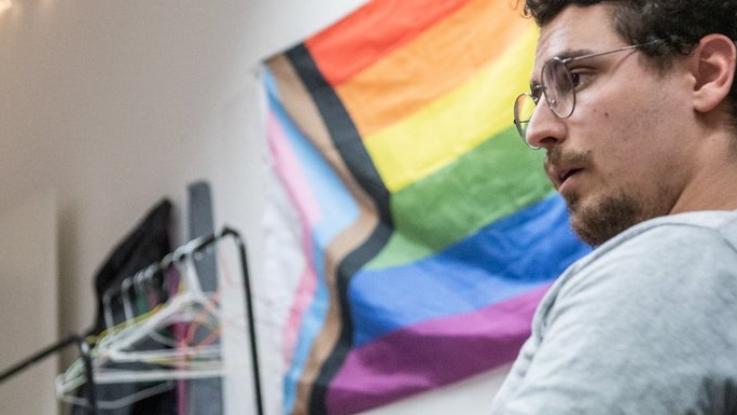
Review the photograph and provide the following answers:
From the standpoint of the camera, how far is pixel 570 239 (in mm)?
2393

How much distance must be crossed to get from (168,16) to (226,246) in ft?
2.75

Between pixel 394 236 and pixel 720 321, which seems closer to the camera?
pixel 720 321

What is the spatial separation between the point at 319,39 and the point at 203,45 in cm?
77

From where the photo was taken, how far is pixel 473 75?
2654mm

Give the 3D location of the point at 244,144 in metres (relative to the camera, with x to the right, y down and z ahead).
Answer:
(-0.31, -0.16, 3.57)

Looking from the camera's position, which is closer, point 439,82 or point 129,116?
point 439,82

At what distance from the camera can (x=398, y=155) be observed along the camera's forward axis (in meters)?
2.86

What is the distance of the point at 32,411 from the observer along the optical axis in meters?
4.30

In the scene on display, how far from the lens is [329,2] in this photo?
3293 mm

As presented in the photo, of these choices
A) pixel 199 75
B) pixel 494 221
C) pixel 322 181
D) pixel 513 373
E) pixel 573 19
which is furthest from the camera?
pixel 199 75

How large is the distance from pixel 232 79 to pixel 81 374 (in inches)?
33.4

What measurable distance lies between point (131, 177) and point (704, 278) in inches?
131

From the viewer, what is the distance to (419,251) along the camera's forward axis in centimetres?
279

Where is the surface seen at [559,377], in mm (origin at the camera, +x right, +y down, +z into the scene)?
(129, 115, 957)

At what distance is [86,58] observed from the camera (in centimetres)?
455

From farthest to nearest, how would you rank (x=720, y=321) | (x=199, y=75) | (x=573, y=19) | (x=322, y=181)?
(x=199, y=75) > (x=322, y=181) > (x=573, y=19) > (x=720, y=321)

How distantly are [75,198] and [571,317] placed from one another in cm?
372

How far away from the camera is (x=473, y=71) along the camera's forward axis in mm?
2656

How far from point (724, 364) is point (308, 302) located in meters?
2.18

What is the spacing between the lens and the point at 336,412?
3040 millimetres

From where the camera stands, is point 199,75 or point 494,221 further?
point 199,75

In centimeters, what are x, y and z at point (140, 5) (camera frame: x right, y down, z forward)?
(-67, -60, 424)
